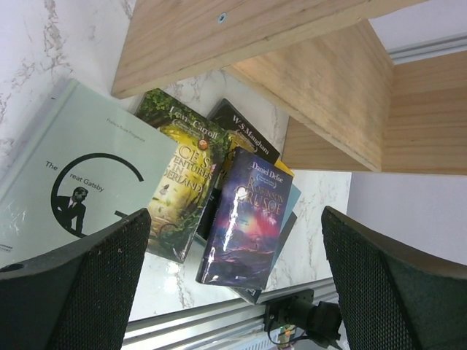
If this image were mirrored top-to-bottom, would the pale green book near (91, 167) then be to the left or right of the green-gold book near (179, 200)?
left
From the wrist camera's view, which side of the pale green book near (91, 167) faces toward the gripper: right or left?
right
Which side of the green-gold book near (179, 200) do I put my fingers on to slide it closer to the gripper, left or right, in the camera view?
left
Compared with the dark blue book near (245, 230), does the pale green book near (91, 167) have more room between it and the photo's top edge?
no
